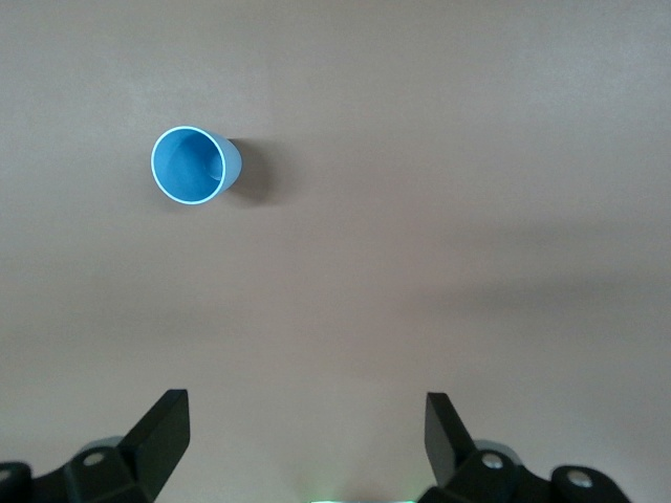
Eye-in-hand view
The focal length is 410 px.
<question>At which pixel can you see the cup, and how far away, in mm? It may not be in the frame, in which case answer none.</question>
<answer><192, 167>, 496 millimetres</answer>
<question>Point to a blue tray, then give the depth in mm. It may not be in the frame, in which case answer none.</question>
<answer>none</answer>
